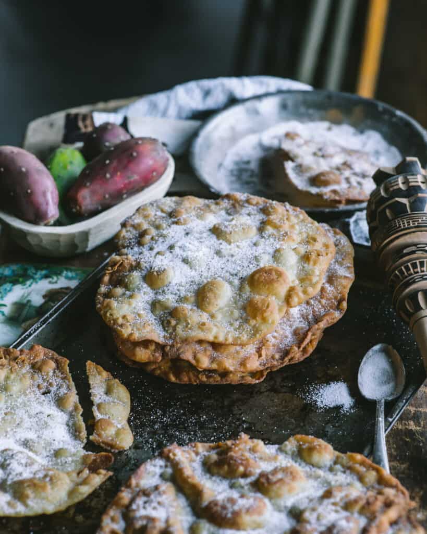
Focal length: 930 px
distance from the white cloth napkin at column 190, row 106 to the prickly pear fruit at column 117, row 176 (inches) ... 9.1
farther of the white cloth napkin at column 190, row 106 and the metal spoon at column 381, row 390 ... white cloth napkin
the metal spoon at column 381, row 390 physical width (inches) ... 1.2
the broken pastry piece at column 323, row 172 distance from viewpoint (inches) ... 32.4
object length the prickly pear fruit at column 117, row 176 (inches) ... 3.6
